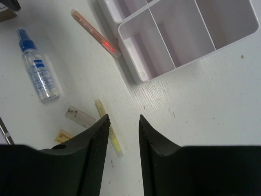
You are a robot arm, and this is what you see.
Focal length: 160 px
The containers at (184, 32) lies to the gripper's right.
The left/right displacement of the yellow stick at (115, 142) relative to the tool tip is 1 inch left.
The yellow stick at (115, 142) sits 12 inches from the camera.
